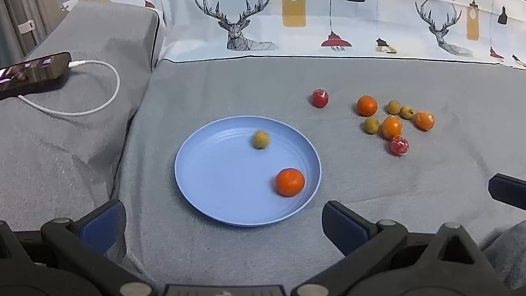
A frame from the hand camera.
Q: A guess about which side of the small yellow-green fruit at pixel [259, 138] the phone is on turned out correct. Which side was guessed, left or right?
A: left
Q: If the photo were rotated 180 degrees, would the phone be to the right or left of the small yellow-green fruit at pixel [259, 138]?
A: right
